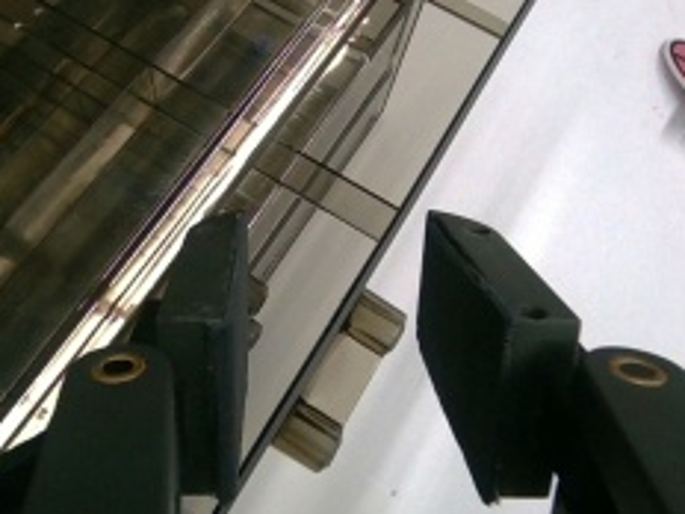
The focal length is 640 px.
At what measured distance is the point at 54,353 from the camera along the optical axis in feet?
0.286

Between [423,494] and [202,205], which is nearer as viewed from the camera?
[202,205]

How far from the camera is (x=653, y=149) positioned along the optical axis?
26.8 centimetres

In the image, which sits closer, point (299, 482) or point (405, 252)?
point (299, 482)

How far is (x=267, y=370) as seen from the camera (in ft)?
0.697

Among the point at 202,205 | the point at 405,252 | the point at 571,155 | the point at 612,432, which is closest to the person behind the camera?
the point at 612,432

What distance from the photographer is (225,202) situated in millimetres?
118

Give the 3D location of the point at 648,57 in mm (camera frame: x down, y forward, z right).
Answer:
(-87, 285, 131)

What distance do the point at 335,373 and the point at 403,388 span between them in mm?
99

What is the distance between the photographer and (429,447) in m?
0.213

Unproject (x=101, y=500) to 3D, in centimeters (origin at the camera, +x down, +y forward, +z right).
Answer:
(2.0, 5.2, -2.0)

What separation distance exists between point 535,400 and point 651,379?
12mm

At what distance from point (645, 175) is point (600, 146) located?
20 mm

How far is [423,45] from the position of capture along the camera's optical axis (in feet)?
0.880

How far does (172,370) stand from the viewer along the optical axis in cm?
6.9

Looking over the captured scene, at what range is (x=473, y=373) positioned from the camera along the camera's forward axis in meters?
0.084

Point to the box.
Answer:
(22, 166)

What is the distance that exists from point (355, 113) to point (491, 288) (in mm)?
135
